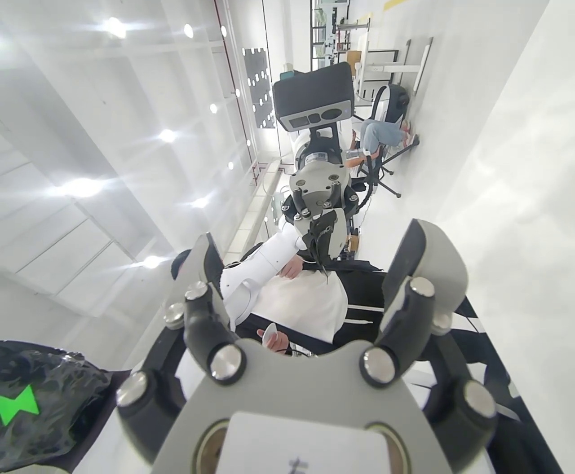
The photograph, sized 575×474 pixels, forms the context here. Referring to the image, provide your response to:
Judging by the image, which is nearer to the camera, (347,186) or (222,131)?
(347,186)

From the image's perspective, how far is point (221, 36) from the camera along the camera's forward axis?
5.659 m

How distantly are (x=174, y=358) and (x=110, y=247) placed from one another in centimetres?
522.0

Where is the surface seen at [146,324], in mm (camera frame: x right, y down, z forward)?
(-3259, 2128, 4125)

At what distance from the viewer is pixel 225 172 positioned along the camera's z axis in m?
5.982

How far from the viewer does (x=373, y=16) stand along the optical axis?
156.18 inches

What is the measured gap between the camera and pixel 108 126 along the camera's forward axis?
3.477m

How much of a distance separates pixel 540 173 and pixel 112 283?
17.788 ft

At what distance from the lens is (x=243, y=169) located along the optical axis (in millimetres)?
6705

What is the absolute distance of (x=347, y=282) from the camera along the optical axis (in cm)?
83.9

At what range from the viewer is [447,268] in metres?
0.076

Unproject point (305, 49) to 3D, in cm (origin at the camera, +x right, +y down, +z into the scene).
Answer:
(2.5, -487.9, 566.8)

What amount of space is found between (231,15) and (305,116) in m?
8.180

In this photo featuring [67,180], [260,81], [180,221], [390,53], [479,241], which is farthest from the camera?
[260,81]

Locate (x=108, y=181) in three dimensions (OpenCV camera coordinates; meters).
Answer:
(-3.608, -0.745, 3.689)

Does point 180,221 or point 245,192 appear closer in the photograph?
point 180,221

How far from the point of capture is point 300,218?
0.677 feet

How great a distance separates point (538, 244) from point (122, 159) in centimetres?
513.7

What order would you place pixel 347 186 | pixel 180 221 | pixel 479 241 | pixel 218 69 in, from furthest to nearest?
pixel 218 69 → pixel 180 221 → pixel 479 241 → pixel 347 186

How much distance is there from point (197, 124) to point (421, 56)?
4978 mm

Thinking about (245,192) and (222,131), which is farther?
(245,192)

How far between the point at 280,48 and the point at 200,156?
3.960m

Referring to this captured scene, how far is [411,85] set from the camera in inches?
90.40
